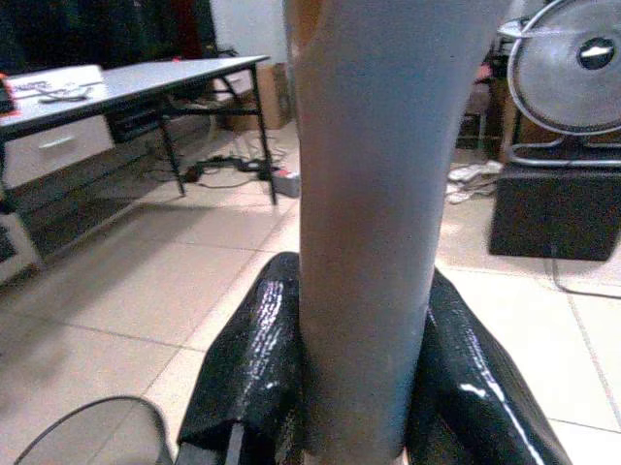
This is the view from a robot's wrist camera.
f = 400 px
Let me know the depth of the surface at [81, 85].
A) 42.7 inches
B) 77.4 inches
A
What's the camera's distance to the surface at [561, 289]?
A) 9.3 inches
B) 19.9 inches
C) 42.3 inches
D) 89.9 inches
C
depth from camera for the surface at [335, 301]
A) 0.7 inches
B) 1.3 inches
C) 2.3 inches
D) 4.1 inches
C
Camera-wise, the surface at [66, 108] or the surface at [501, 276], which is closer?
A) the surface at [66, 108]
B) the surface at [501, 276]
A
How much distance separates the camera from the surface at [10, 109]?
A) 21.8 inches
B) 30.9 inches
B
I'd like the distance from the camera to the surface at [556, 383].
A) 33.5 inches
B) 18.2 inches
A
